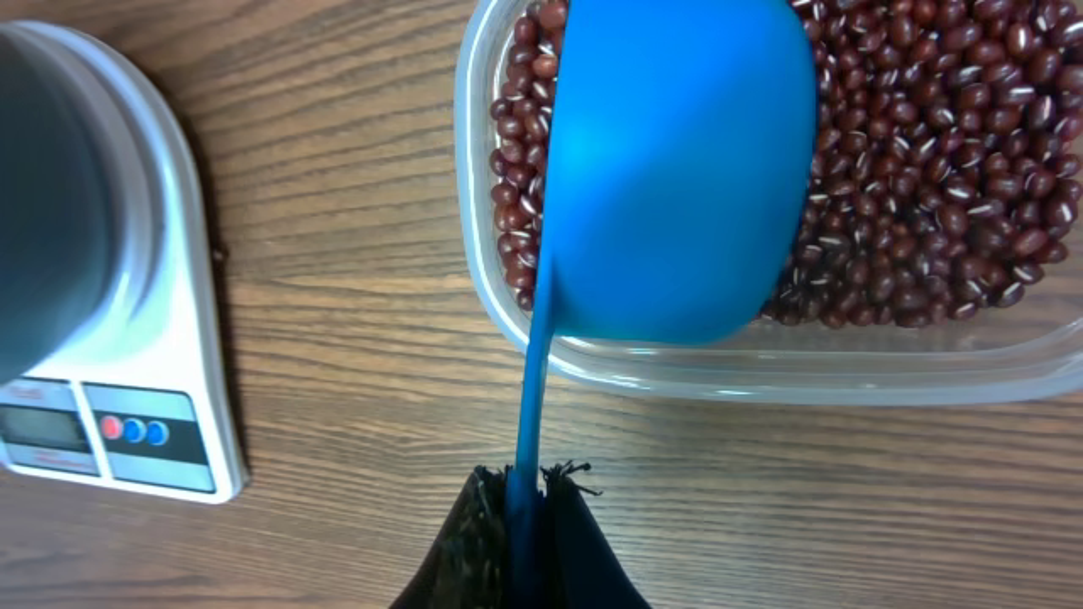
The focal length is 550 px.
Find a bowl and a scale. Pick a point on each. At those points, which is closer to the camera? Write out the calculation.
Bowl: pixel (1006, 356), depth ≈ 12.2 cm
Scale: pixel (114, 411), depth ≈ 26.5 cm
Depths: 12.2 < 26.5
Closer to the camera: bowl
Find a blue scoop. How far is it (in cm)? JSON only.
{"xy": [682, 142], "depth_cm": 10.6}
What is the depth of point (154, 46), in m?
0.245
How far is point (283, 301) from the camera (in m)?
0.251
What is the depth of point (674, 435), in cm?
21.5
